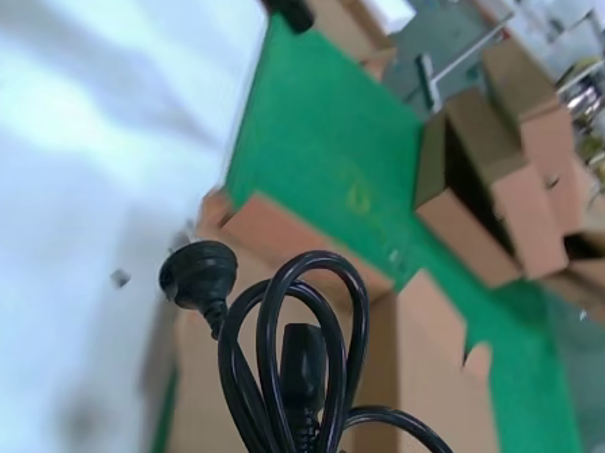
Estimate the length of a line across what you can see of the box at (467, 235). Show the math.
Physical size ~ 24.2 cm
Edges: (421, 145), (494, 287)
Apparent size = sqrt((494 - 421)**2 + (287 - 145)**2) = 160 px
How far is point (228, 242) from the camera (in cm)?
46.9
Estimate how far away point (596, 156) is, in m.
4.073
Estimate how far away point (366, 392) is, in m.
0.488
